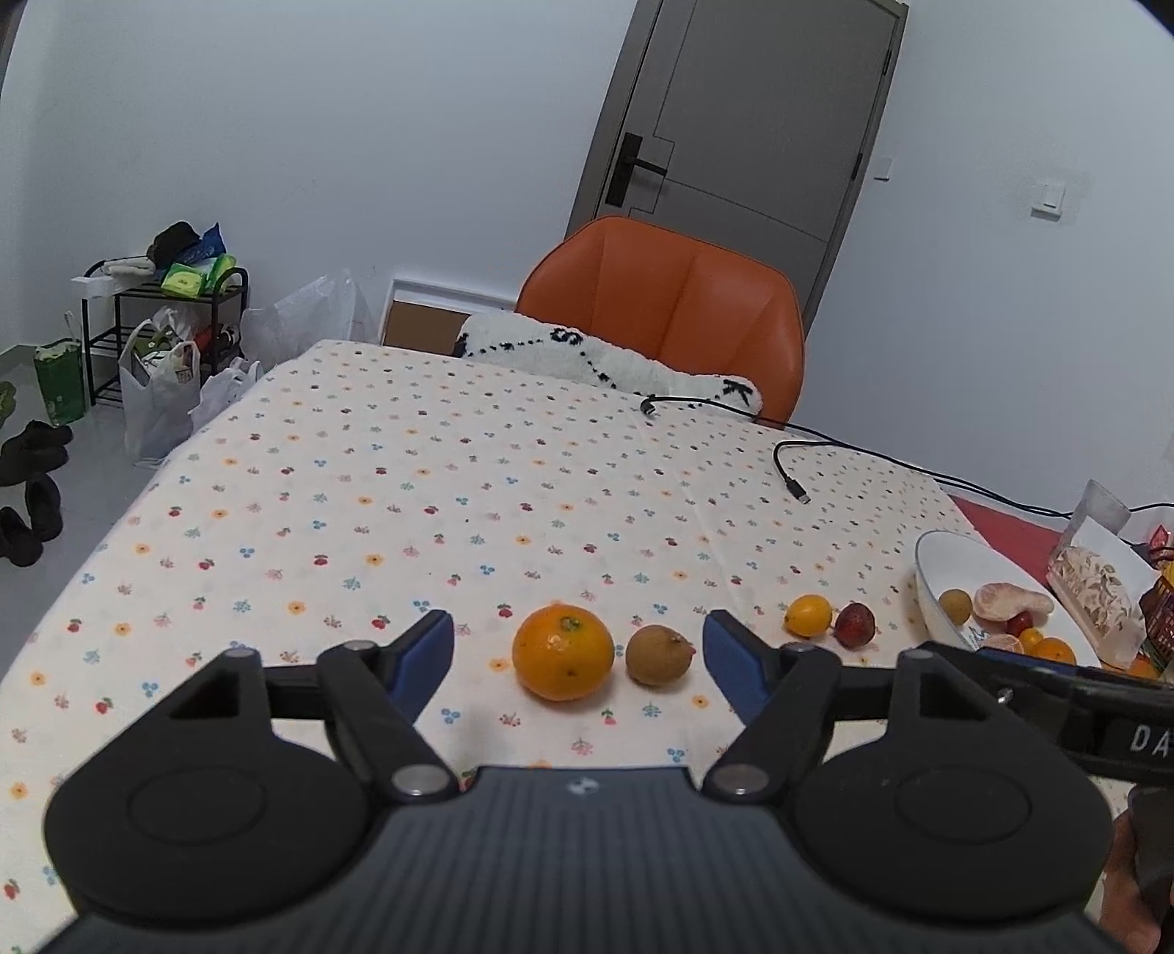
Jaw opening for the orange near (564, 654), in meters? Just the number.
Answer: 0.038
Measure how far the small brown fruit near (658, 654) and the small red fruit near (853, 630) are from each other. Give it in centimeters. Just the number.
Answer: 13.4
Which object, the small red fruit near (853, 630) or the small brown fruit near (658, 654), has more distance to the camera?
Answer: small red fruit
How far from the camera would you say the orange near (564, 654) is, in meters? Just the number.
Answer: 0.193
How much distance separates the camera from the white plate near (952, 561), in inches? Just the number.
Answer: 14.2
